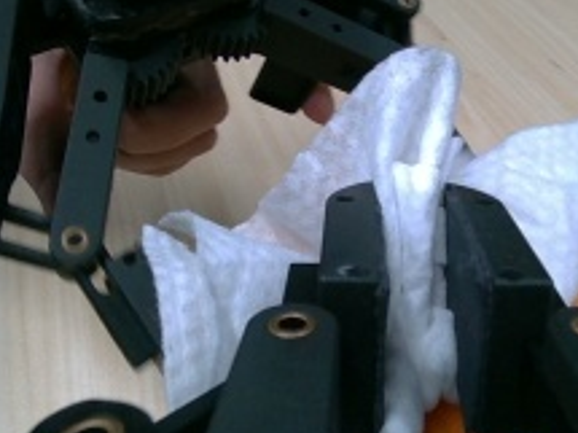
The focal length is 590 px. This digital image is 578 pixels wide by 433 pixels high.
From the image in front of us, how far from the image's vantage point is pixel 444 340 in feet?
0.290

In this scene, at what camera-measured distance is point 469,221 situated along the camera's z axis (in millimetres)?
87

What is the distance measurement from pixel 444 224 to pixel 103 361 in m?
0.181

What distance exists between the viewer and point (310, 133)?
1.104ft

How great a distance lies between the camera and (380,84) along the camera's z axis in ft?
0.437

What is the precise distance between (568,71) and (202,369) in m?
0.359

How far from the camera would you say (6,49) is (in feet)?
0.475

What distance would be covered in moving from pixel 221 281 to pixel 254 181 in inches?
8.31

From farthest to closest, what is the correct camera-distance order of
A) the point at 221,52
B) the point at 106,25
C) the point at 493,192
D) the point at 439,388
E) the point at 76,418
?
the point at 221,52, the point at 106,25, the point at 493,192, the point at 439,388, the point at 76,418

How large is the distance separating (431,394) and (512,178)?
0.164 feet

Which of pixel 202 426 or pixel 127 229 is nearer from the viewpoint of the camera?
pixel 202 426

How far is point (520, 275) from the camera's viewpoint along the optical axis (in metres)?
0.071

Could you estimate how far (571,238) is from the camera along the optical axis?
0.351 feet

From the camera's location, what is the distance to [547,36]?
0.401 metres

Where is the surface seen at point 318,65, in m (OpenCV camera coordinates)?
(0.009, -0.045, 0.172)

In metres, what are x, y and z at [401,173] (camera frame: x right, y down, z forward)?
(0.021, -0.008, 0.109)

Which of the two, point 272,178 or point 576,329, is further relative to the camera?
point 272,178

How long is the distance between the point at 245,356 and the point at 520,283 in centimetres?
3.4

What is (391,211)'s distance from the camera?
0.099 m

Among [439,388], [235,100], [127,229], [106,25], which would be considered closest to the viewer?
[439,388]

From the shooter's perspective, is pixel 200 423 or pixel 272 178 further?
pixel 272 178

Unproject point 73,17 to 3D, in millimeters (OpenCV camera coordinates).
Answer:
(-54, -51, 152)

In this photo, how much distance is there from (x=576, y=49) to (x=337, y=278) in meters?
0.390
